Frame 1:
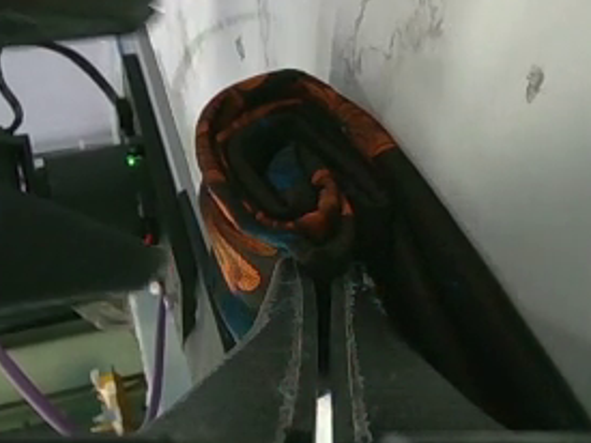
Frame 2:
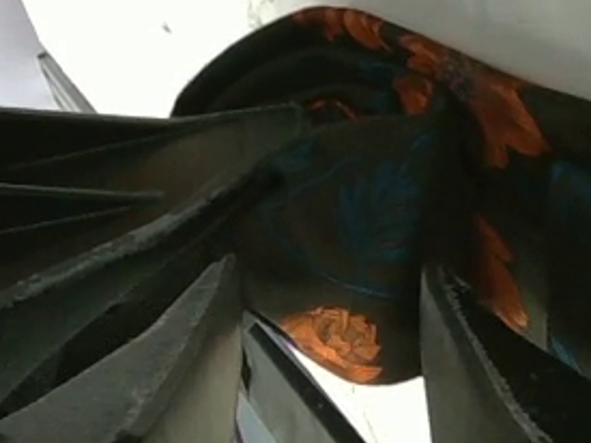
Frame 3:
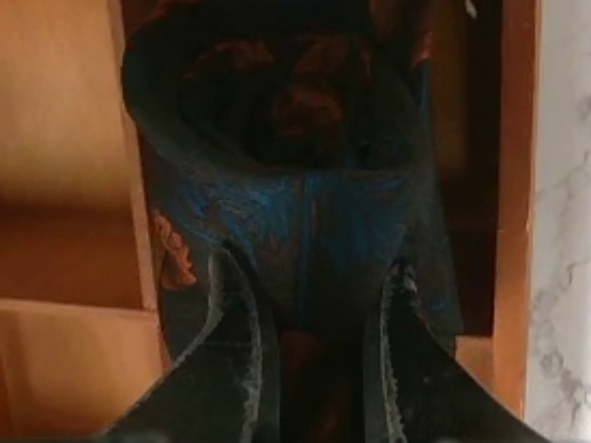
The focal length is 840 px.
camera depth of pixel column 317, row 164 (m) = 0.13
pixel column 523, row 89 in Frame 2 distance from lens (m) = 0.13
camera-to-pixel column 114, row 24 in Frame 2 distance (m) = 0.40
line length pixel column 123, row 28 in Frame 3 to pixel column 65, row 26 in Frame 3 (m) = 0.07
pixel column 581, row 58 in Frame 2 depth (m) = 0.12
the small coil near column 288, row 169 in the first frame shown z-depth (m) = 0.16
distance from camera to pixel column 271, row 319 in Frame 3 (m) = 0.11
